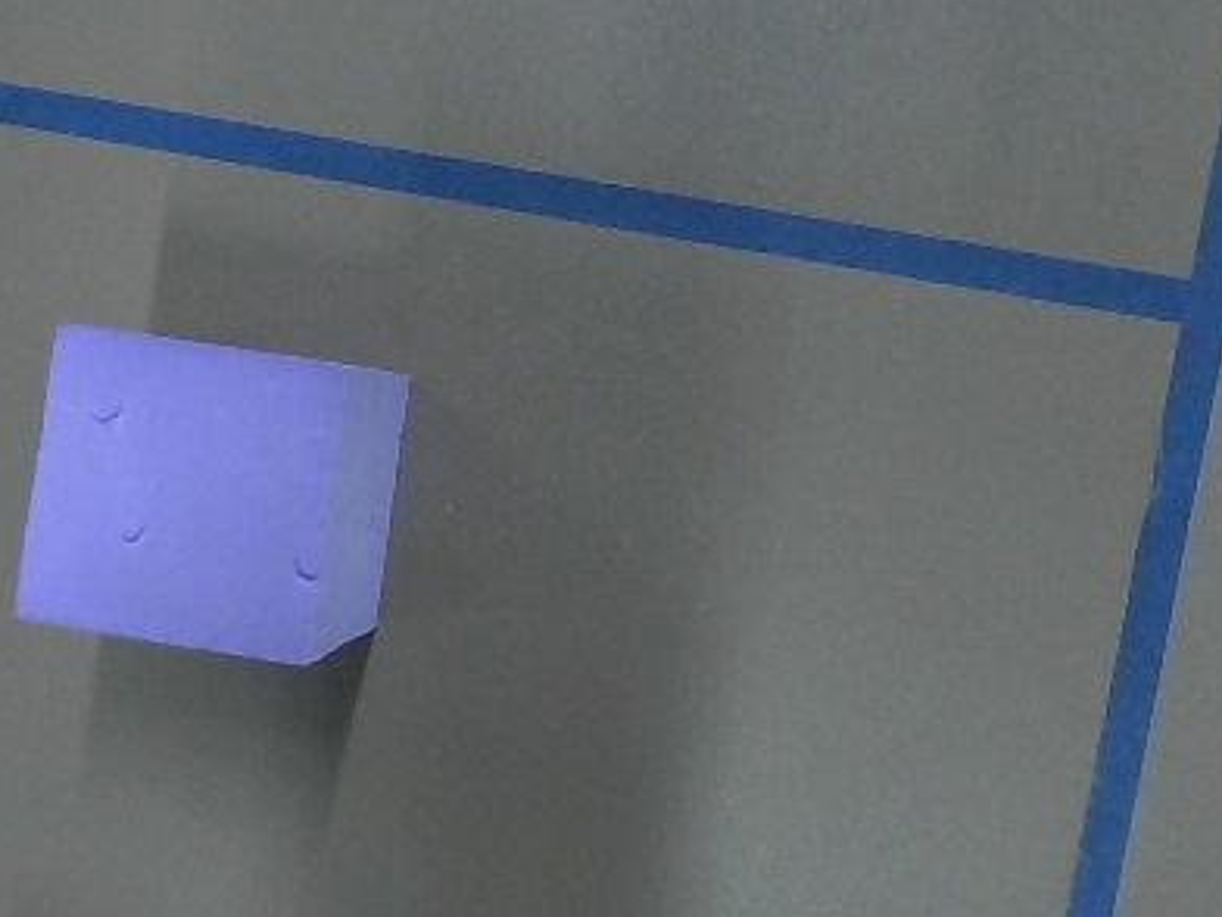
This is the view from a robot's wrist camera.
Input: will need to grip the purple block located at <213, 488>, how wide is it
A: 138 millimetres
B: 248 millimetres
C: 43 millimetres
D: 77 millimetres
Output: D: 77 millimetres
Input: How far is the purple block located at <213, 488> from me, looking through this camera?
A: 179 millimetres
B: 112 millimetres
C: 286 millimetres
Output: C: 286 millimetres
